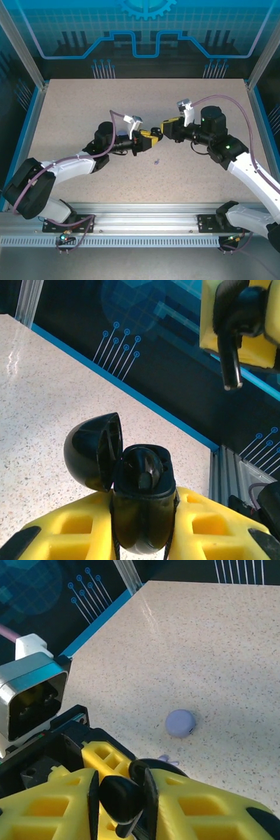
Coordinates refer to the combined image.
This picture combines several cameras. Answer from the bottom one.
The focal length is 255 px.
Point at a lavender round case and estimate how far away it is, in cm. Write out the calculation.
Pixel: (180, 722)
Opposite edges: (166, 719), (194, 727)
Apparent span = sqrt((194 - 166)**2 + (727 - 719)**2) = 29 px
Real span ~ 4.9 cm
Depth = focal length * real span / apparent span = 255 * 4.9 / 29 = 43.1 cm
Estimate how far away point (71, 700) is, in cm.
61.8
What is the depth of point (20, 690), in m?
0.13
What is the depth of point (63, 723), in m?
0.20
